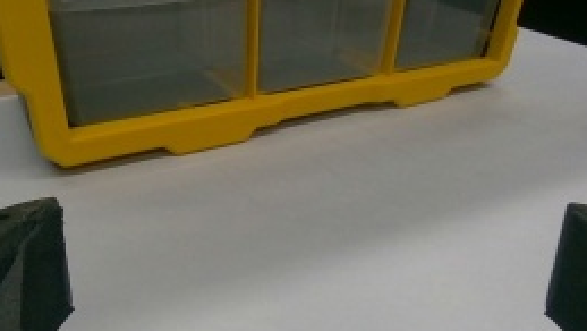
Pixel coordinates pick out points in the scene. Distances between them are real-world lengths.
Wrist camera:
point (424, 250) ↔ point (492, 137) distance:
0.16 m.
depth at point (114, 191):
0.27 m.
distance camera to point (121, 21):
0.26 m.
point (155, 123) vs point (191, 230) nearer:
Point (191, 230).
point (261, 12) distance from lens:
0.31 m.
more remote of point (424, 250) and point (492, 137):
Point (492, 137).
